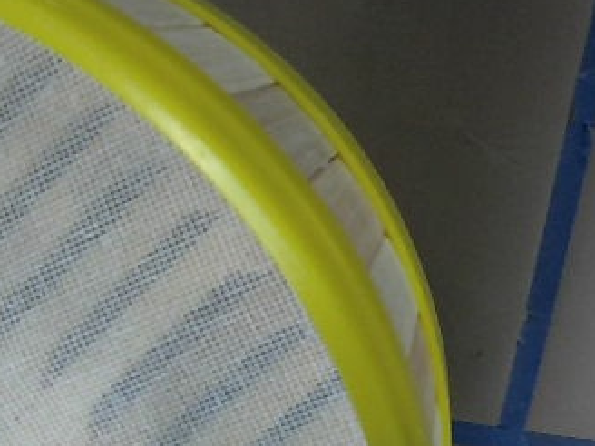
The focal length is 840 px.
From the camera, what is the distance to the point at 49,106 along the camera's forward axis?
18.4 centimetres

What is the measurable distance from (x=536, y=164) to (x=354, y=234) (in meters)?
0.158

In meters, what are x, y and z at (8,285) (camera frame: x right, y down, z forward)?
(-0.068, 0.015, 0.203)

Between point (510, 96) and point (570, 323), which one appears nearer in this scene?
point (510, 96)

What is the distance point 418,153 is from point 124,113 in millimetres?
124

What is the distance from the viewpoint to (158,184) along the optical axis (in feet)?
0.605

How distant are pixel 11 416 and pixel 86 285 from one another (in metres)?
0.042

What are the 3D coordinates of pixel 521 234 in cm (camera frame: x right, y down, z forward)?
(7.7, 0.4, 28.5)

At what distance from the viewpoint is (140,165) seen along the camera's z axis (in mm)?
184

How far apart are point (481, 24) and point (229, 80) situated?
151mm

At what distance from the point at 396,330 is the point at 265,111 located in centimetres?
4.2

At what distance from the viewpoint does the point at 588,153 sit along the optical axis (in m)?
0.278

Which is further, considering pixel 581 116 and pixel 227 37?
pixel 581 116

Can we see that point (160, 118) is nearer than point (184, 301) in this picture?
Yes

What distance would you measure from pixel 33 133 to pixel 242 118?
76 millimetres

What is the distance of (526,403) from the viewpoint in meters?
0.303

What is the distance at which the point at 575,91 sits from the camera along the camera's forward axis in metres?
0.272

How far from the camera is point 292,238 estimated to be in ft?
0.412

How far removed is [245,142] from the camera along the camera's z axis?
0.126m

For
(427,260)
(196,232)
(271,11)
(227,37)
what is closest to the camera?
(227,37)

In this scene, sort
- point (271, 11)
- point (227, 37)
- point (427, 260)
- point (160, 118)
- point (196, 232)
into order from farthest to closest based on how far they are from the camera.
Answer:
point (427, 260) → point (271, 11) → point (196, 232) → point (227, 37) → point (160, 118)

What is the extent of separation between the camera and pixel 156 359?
0.650 feet

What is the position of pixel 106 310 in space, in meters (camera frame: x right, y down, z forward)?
(-0.044, 0.020, 0.199)
